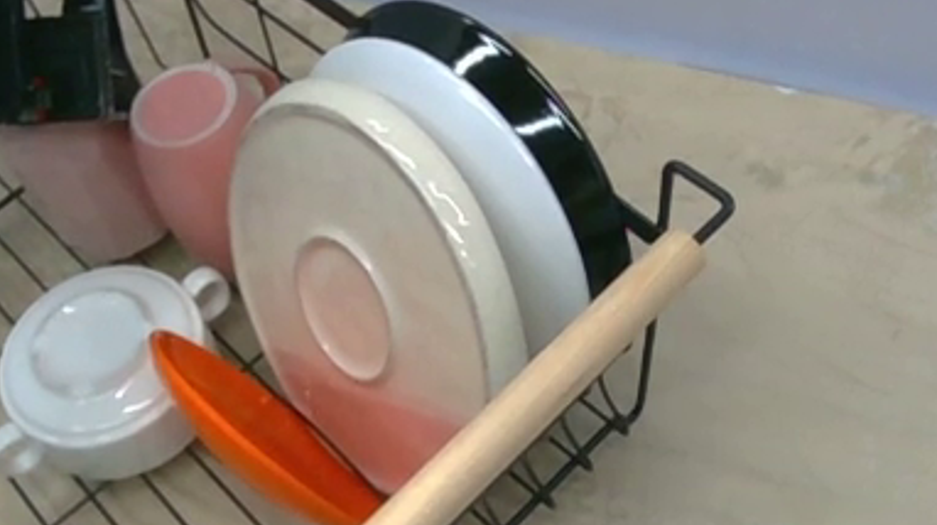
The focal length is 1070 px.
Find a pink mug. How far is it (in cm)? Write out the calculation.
Position in the image: (192, 111)
Endpoints: (174, 231), (204, 62)
Size in the image = sqrt((204 - 174)^2 + (231 - 62)^2) = 172 px
True size ≈ 9.2 cm
Depth = focal length * true size / size in the image = 1070 * 9.2 / 172 = 57.2 cm
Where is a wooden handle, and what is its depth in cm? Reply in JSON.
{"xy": [516, 418], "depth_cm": 34.7}
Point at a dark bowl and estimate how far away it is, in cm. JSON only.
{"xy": [415, 25], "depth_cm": 45.7}
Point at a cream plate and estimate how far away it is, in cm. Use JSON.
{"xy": [364, 249], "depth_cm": 46.7}
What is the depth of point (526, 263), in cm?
42.5
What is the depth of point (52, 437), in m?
0.521
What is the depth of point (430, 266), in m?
0.434
